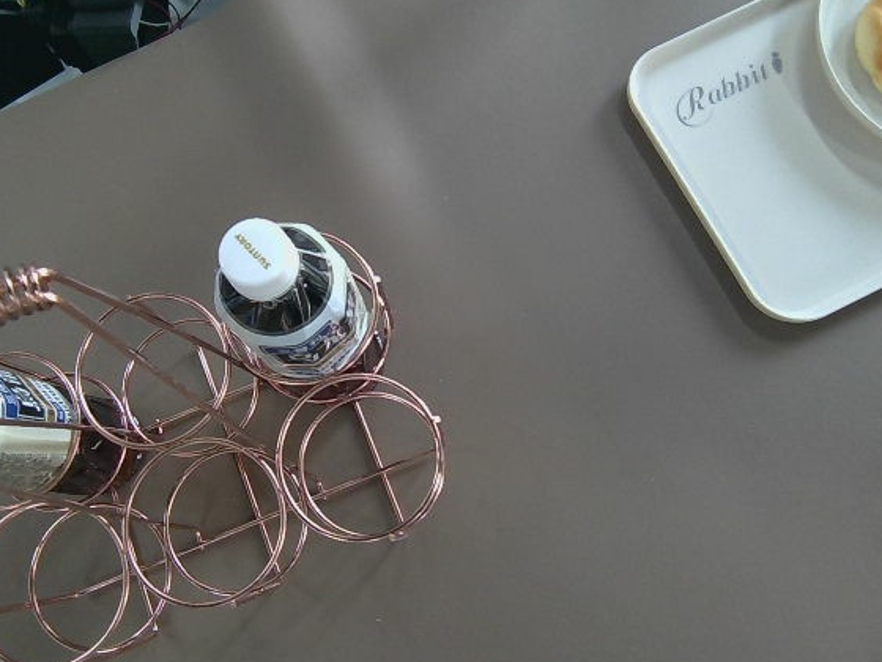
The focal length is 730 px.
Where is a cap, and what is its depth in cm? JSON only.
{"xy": [257, 256], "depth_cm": 29.4}
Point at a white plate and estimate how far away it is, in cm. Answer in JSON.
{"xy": [849, 85], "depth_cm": 50.3}
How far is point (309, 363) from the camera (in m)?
0.358
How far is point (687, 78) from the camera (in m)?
0.522
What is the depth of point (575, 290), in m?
0.501
